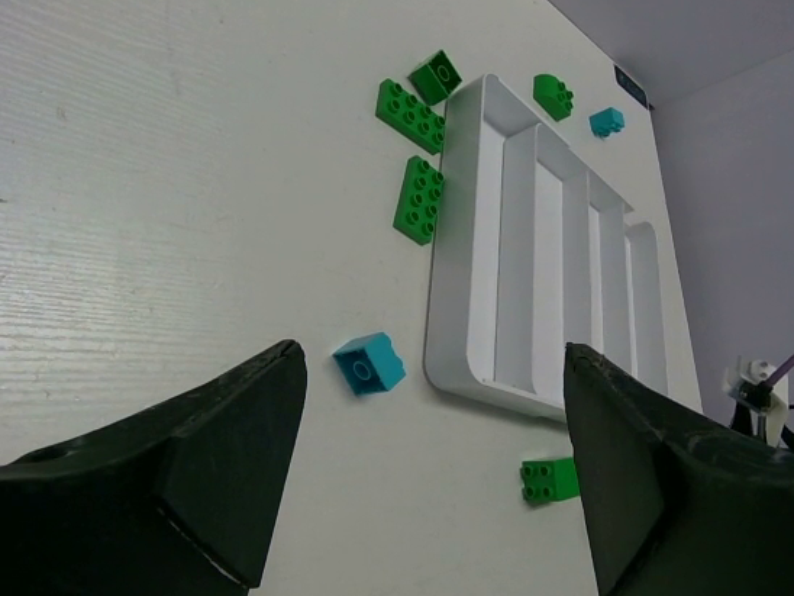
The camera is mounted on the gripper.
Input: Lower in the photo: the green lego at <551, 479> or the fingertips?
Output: The green lego at <551, 479>.
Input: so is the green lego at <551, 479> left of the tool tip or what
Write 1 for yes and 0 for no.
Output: 0
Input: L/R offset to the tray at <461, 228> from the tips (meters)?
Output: 0.010 m to the right.
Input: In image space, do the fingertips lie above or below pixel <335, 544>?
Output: Above.
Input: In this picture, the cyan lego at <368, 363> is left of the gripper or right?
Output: Left.
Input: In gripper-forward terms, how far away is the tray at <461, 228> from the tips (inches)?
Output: Approx. 8.9 in.
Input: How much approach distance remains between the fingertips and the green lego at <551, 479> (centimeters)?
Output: Approx. 8.8 cm.
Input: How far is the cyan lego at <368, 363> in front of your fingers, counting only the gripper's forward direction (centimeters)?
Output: Approx. 10.0 cm.
